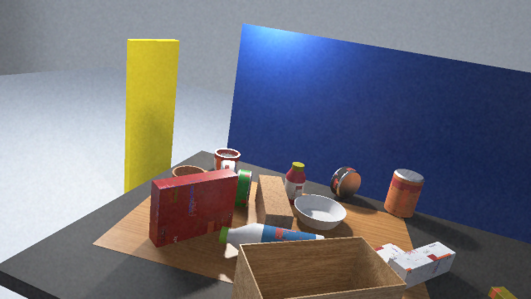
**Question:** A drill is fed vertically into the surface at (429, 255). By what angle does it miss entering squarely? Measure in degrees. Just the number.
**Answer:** 0

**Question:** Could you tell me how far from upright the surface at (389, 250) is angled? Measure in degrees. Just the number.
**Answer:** 90

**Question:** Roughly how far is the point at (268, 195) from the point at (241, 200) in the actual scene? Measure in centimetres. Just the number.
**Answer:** 7.5

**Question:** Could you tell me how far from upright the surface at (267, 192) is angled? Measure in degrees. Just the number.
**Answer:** 89

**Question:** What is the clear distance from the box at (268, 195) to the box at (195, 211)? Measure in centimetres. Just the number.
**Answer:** 5.8

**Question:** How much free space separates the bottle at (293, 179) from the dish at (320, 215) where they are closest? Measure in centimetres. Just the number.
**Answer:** 1.1

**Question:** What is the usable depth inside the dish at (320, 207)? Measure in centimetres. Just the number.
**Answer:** 2.9

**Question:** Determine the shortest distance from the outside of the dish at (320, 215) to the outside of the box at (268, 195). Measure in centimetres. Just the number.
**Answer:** 2.9

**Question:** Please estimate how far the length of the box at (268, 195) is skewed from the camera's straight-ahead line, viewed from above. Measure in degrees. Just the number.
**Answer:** 9

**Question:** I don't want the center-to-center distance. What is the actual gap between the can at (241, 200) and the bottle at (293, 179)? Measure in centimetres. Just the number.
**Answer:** 8.5

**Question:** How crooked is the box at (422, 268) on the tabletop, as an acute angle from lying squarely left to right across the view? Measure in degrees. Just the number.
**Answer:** 31

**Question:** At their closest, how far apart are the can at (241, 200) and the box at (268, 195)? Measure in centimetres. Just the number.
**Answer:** 1.5

